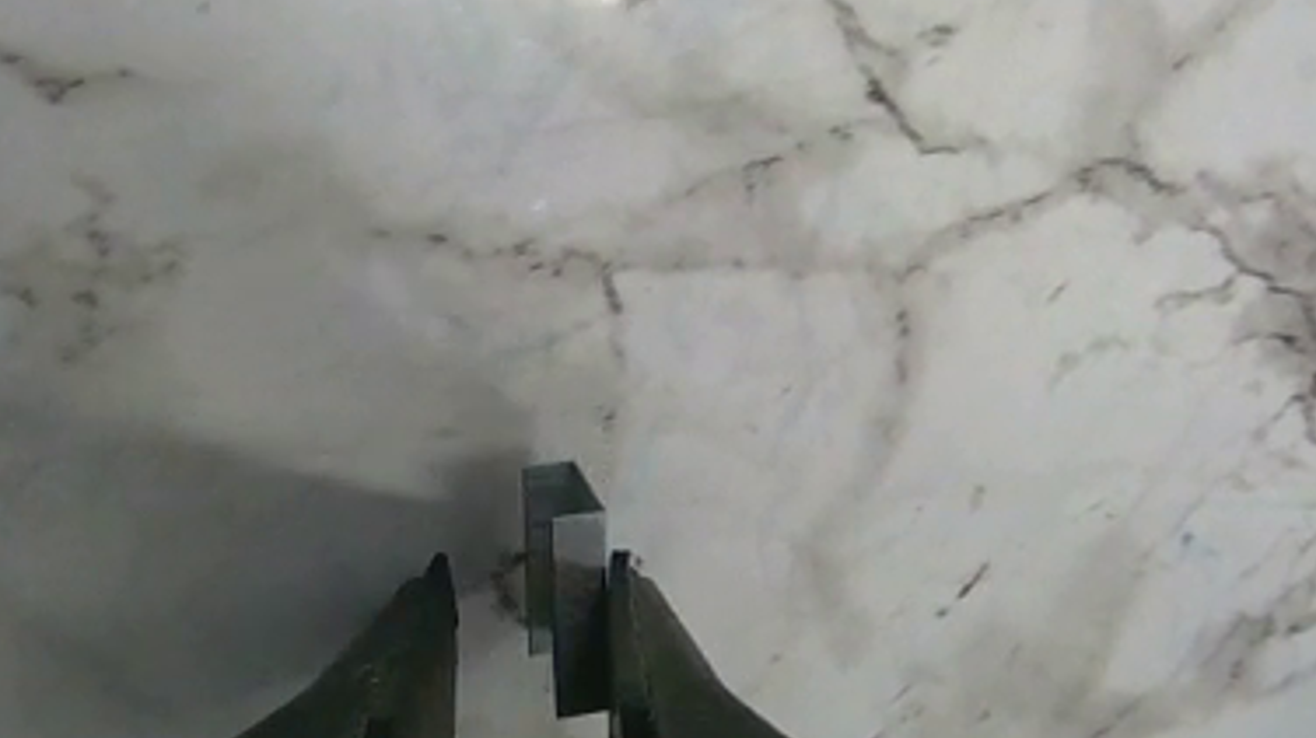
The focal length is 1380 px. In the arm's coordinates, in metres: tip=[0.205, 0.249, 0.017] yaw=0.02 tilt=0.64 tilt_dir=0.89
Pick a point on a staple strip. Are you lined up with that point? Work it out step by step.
Staple strip: pixel (568, 568)
Where the gripper would land if lowered vertically: (527, 615)
Gap right in the picture ~ 0.003 m
Gap up in the picture ~ 0.006 m
Picture right, in the arm's axes = (cos(yaw), sin(yaw)) = (cos(0.02), sin(0.02)) = (1.000, 0.020)
Picture up, in the arm's axes = (-sin(yaw), cos(yaw)) = (-0.020, 1.000)
Move = gap right * picture right + gap up * picture up = 0.003 * (1.000, 0.020) + 0.006 * (-0.020, 1.000) = (0.003, 0.006) m
Goal = tip + move = (0.205, 0.249) + (0.003, 0.006) = (0.208, 0.255) m
Length of the move = sqrt(0.003**2 + 0.006**2) = 0.007 m
Lined up (within 0.02 m)? 0.007 < 0.02, so yes
